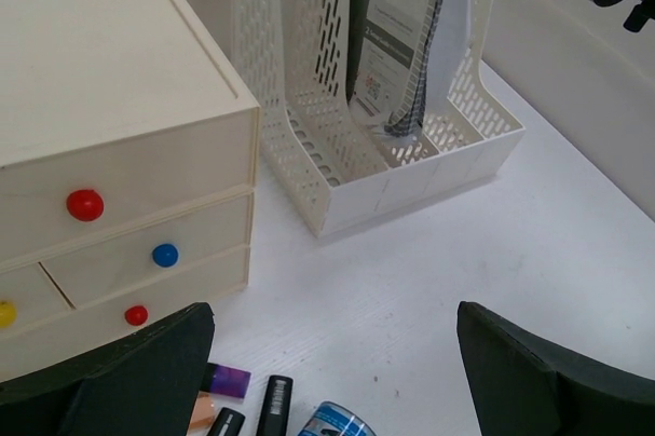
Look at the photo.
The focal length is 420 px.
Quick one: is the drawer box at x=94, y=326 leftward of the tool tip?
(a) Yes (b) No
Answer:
a
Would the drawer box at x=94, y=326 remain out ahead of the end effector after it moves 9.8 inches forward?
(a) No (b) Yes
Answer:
a
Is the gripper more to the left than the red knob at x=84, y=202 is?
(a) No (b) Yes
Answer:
a
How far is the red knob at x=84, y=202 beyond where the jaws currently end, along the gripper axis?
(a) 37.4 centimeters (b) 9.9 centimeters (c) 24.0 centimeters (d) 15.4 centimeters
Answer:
b
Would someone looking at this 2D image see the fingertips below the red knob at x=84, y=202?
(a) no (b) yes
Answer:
b
